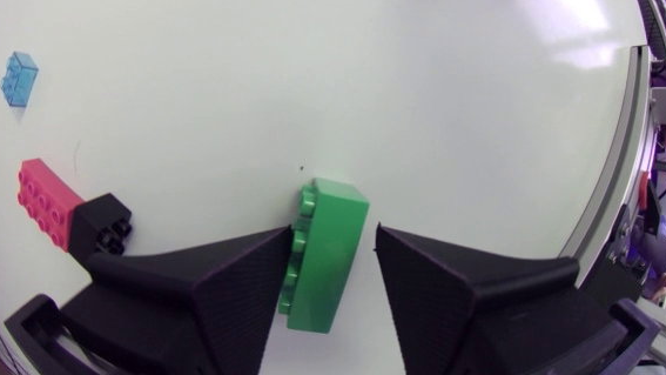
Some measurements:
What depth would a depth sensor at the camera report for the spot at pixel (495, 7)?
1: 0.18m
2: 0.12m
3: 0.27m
2
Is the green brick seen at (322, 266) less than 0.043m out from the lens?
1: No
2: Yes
1
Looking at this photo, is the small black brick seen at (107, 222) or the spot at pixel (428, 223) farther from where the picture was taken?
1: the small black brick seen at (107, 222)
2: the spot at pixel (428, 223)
2
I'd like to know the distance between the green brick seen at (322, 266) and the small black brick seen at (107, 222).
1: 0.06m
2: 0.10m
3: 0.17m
2
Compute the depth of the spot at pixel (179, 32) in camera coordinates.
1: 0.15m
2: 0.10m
2
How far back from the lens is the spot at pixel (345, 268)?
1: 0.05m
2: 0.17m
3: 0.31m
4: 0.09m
4
